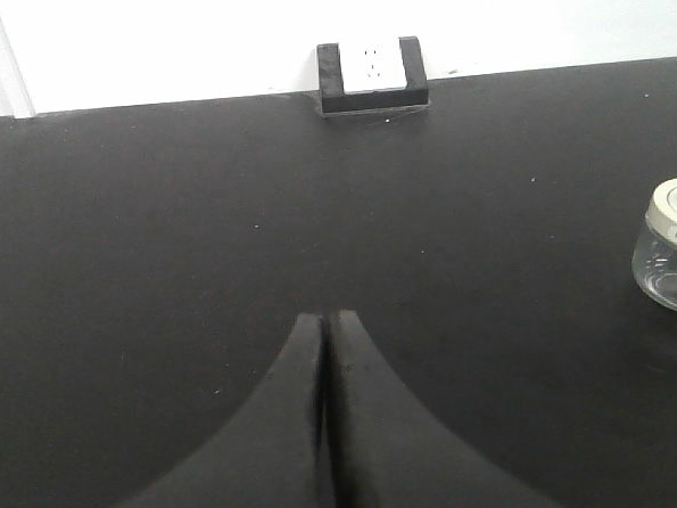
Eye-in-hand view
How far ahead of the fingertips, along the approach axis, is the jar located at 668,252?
Roughly 258 mm.
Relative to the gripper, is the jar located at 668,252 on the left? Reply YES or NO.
NO
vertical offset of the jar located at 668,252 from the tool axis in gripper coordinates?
104 mm down.
